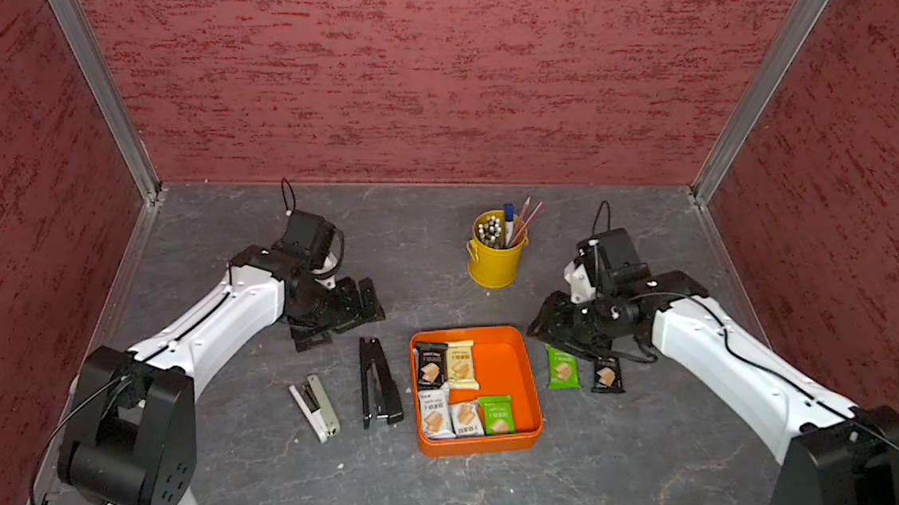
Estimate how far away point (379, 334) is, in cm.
101.0
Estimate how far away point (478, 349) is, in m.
0.98
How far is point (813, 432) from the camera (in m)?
0.45
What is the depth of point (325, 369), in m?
0.96
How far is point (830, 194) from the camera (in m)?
0.91
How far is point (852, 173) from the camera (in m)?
0.87
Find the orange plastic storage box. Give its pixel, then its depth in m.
(475, 387), 0.940 m
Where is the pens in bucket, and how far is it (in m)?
(505, 232), 1.045 m
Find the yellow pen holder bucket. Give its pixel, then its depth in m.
(492, 268), 1.041 m
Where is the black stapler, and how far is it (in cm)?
(381, 399), 91.3 cm
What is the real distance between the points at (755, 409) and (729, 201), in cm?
83.0
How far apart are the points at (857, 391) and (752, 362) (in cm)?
51.9
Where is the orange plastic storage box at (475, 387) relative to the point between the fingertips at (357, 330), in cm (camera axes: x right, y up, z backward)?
18.9, -9.9, -4.4
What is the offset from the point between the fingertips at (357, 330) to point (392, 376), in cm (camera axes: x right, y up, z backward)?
5.4, -8.3, -4.6
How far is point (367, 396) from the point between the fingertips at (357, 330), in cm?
11.1
